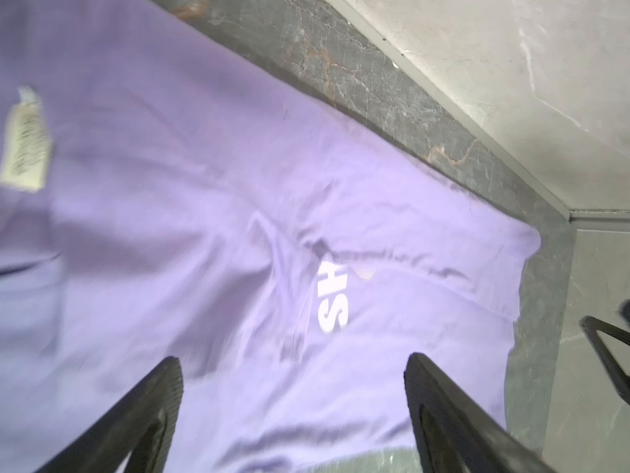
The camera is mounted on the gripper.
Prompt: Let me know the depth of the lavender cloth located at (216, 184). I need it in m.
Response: 0.188

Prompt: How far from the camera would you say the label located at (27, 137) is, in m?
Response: 0.139

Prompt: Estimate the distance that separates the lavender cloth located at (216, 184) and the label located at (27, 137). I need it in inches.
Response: 3.9

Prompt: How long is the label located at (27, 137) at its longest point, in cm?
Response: 4.7

